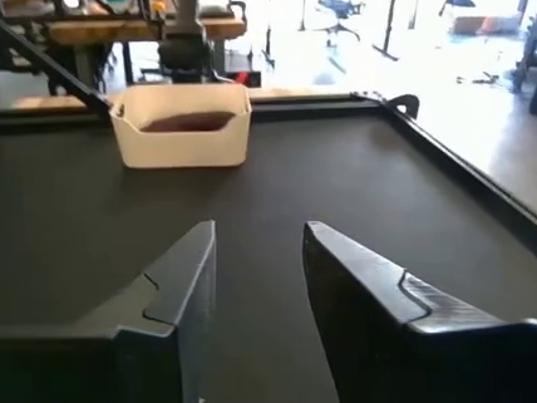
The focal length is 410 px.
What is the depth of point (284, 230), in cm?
48.1
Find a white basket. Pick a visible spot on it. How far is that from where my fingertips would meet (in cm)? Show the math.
Where the fingertips would meet: at (272, 248), depth ~ 10.9 cm
White basket: at (149, 102), depth ~ 68.6 cm
Ahead = object depth - fingertip depth = 68.6 - 10.9 = 57.7 cm
Right of the fingertips ~ -14.9 cm
Down from the fingertips ~ -14.6 cm
Total distance = sqrt(ahead**2 + right**2 + down**2) = sqrt(57.7**2 + (-14.9)**2 + (-14.6)**2) = 61.4 cm
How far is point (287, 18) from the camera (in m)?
4.82
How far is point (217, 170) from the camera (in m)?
0.61
